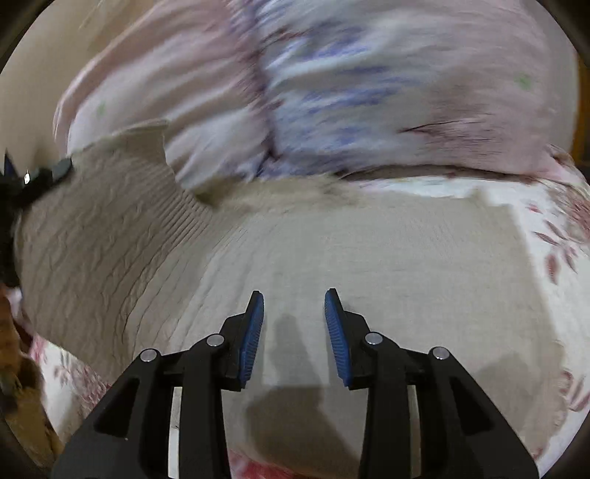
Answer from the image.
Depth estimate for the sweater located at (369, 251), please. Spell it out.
One hundred sixty-nine millimetres.
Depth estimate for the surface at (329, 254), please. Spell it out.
One hundred seventy-five millimetres.
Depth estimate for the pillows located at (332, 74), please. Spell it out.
One hundred seventy-one millimetres.
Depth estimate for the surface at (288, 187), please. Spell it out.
Two hundred thirty-eight millimetres.
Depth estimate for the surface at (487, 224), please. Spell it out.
One hundred fifty-four millimetres.
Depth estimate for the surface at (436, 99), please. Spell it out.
One hundred fifty-three millimetres.
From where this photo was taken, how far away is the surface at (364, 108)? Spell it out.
One hundred eighty-five millimetres.
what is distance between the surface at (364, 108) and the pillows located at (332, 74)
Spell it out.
Forty-six millimetres.
